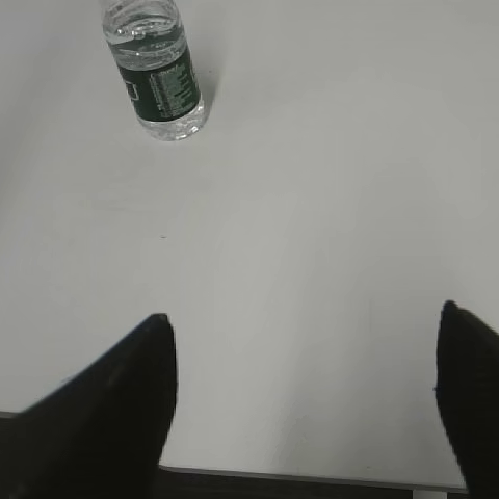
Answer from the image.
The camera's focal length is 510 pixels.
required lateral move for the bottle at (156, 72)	Left.
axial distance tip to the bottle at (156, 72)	12.8 inches.
